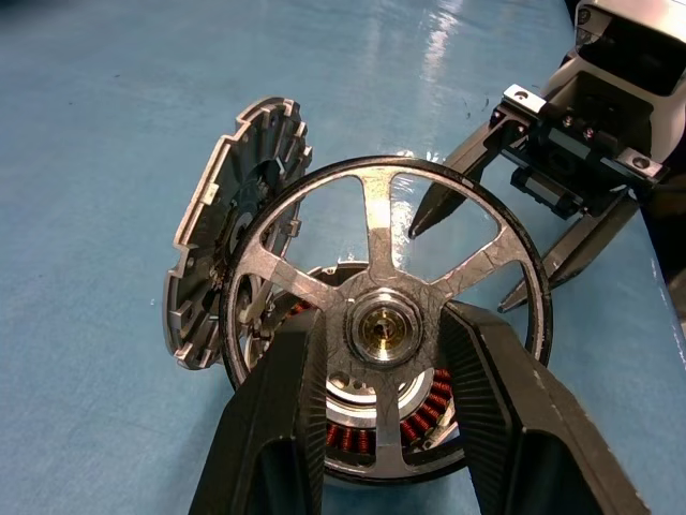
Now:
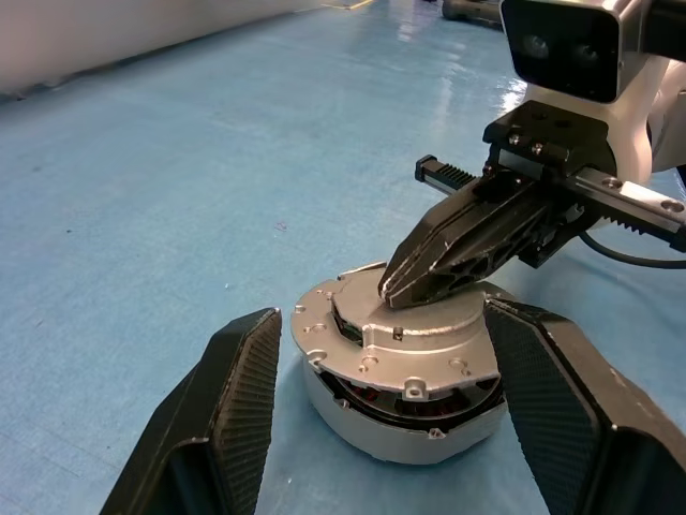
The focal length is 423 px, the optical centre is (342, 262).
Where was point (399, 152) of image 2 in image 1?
[330, 115]
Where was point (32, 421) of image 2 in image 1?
out of view
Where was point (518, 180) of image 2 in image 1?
moved
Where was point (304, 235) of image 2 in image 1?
hidden
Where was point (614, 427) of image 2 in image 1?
on the gripper
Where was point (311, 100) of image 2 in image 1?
[227, 52]
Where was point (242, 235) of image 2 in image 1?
[164, 236]
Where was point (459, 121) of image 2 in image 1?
[392, 72]
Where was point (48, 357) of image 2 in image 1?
out of view
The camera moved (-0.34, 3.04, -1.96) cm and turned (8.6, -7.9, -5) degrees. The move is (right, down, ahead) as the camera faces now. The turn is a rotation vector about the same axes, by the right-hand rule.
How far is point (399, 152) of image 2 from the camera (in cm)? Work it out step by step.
Match in image 1: (330, 115)
Lens distortion: small
Without the rotation = (330, 115) rotated by (-8.6, 7.9, 5) degrees = (398, 184)
Shift in y = 184 - 152 = 32 px
Pixels from centre = 184 - 262 = -78 px
Depth = (focal length · move down - pixels from centre · move ahead) / shift = (423 · 3.04 - (-78) · (-1.96)) / 32 = (1285.92 - 152.88) / 32 = 1133.04 / 32 = 35.4 cm
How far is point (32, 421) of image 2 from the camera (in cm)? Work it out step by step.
Match in image 1: out of view, so can't triangulate
Estimated depth ≈ 16.2 cm
